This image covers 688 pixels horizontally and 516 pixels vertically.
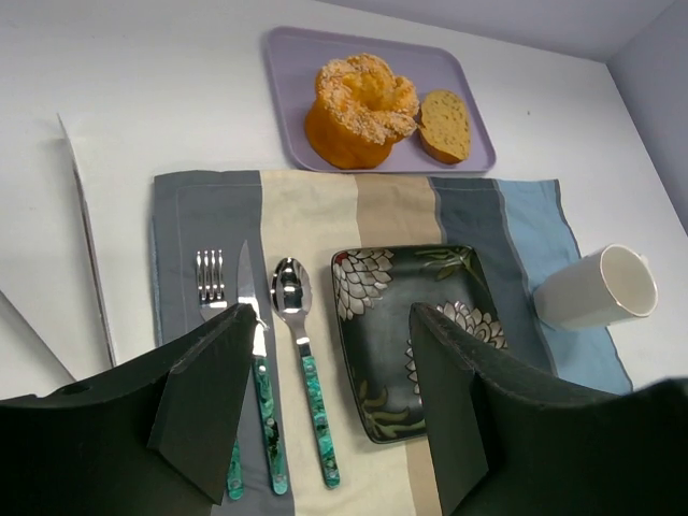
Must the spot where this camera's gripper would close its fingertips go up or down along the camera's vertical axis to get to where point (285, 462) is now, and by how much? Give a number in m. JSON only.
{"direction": "down", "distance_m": 0.154}

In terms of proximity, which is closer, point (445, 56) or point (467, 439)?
point (467, 439)

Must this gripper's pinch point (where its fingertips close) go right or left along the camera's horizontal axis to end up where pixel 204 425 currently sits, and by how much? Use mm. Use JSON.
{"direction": "left", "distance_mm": 27}

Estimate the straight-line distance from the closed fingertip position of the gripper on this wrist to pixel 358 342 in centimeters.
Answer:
27.2

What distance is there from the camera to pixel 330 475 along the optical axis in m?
0.360

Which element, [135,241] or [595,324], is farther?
[595,324]

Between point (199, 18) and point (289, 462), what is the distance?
0.510 m

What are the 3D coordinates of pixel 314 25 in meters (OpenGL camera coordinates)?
(-0.045, 0.330, -0.577)

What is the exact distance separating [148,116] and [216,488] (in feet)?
1.403

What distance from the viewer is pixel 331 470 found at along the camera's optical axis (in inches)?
14.29

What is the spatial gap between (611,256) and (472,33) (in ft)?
1.514

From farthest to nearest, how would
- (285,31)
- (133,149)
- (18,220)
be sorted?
1. (285,31)
2. (133,149)
3. (18,220)

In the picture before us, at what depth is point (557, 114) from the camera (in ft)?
2.324

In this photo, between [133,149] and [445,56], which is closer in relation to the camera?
[133,149]

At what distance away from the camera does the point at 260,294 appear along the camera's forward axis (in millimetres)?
407

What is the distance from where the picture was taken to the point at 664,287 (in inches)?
25.17

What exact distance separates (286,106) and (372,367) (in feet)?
1.049

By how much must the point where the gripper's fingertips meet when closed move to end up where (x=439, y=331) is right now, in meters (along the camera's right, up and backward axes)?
(0.030, -0.001, 0.040)

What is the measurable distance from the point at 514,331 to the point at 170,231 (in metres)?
0.396

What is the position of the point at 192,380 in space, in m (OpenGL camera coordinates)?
(-0.033, -0.025, -0.091)

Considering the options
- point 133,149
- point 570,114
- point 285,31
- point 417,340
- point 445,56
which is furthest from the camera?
point 570,114

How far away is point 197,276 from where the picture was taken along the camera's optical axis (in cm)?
38.8

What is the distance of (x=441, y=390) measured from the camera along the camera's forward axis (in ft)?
0.326

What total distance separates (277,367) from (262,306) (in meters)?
0.059

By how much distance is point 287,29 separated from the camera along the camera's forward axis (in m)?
0.549

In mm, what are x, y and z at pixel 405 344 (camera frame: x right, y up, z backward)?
(61, -84, -438)

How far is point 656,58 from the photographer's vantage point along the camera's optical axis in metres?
0.767
